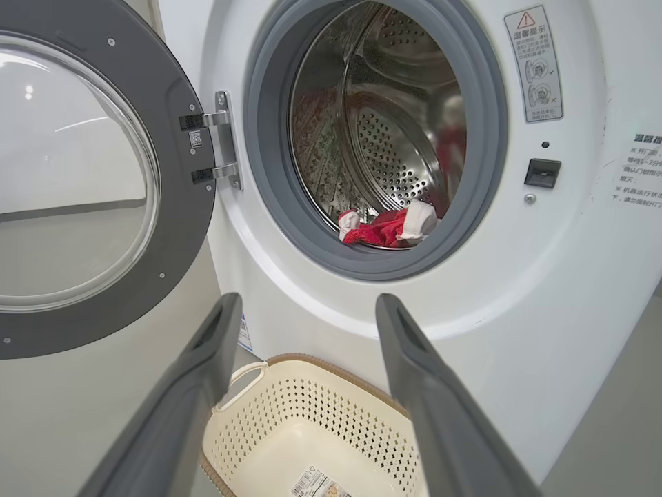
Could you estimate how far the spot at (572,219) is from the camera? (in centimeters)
Around 28.9 cm.

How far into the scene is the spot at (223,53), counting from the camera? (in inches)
Around 18.0 in.

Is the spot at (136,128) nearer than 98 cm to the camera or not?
Yes.

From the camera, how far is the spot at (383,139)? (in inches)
Around 30.6 in.

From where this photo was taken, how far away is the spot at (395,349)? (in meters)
Around 0.087 m.

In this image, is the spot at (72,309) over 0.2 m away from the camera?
Yes.

